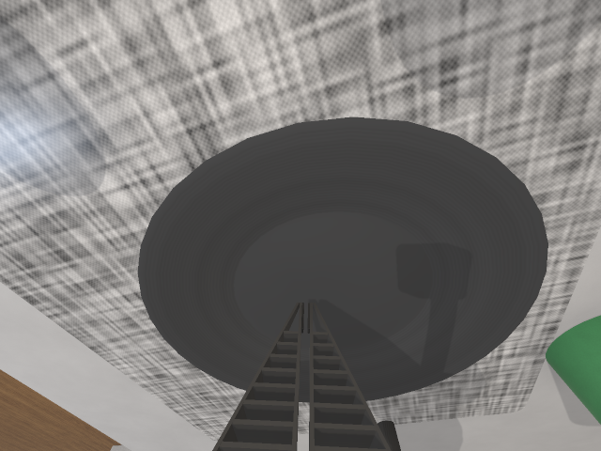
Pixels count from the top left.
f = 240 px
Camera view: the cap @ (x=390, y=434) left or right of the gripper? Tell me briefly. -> Compared with the jaws, the cap @ (x=390, y=434) is off to the right.
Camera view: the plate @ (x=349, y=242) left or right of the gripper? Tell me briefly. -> Compared with the jaws, the plate @ (x=349, y=242) is off to the right.
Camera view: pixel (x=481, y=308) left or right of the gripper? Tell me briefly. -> Compared with the jaws, pixel (x=481, y=308) is off to the right.
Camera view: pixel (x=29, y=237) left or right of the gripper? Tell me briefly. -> Compared with the jaws, pixel (x=29, y=237) is off to the left.
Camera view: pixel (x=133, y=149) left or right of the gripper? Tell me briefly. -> Compared with the jaws, pixel (x=133, y=149) is off to the left.
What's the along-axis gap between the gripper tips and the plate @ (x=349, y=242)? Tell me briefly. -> The plate @ (x=349, y=242) lies ahead of the gripper tips, along the gripper axis, by 0.5 inches.
